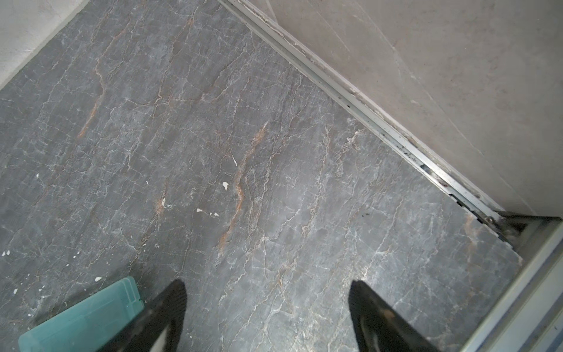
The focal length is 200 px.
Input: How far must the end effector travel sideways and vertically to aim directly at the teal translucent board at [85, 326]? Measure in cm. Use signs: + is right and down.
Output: -23.7, +18.3
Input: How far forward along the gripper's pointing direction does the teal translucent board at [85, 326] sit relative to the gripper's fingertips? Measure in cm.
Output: 7.9
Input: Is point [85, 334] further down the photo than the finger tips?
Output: yes
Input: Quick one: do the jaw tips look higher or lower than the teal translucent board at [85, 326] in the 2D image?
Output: higher
